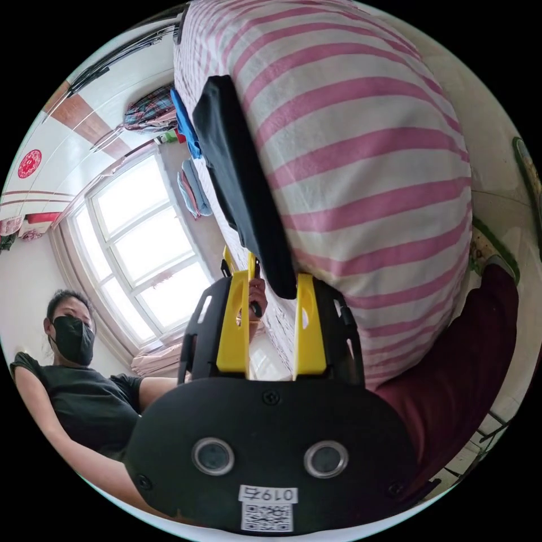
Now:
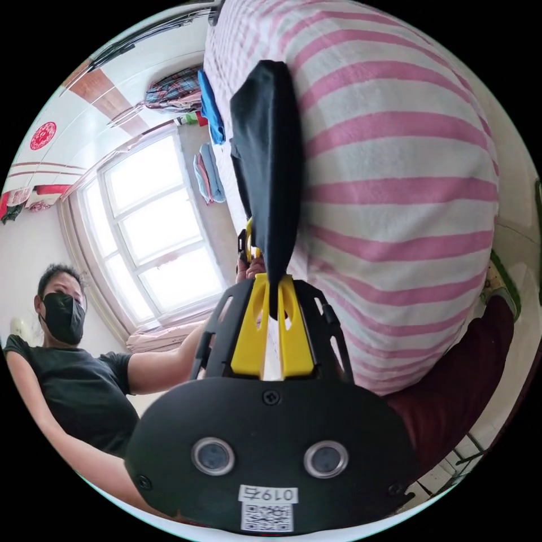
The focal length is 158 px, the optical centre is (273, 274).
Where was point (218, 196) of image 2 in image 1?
[205, 210]
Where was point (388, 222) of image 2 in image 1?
[324, 190]
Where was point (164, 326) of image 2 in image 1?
[166, 344]
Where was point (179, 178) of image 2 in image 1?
[165, 196]
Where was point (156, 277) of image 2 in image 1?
[153, 297]
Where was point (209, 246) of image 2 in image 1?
[202, 260]
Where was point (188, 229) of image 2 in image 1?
[179, 246]
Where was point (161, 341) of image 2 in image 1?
[166, 360]
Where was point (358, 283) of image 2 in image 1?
[317, 259]
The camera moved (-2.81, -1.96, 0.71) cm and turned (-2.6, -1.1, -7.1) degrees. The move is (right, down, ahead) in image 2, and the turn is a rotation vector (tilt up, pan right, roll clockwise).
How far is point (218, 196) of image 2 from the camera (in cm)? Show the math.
Same point in image 1: (205, 210)
Lens distortion: too large to triangulate
Depth ≈ 141.8 cm
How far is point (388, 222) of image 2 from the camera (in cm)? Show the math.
Same point in image 1: (324, 190)
Lens distortion: too large to triangulate
Depth ≈ 7.4 cm
